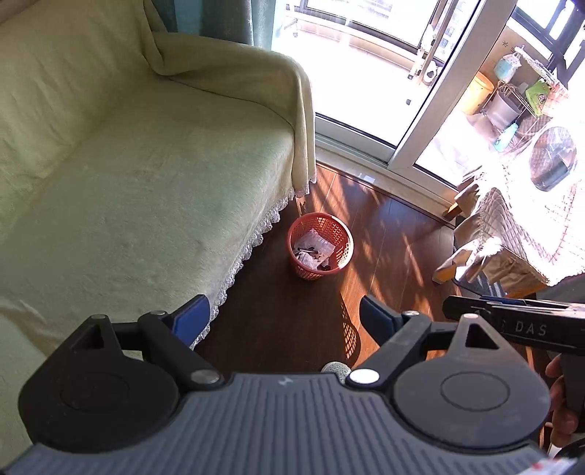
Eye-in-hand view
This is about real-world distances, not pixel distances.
Between the spot at pixel (x=92, y=81) and the spot at pixel (x=93, y=273), how far is it? -> 0.566 m
Find the depth of the spot at pixel (x=507, y=174). -> 0.836 m
How long would a straight line from the spot at pixel (x=507, y=174) to the spot at pixel (x=186, y=287) be? -> 1.207 m
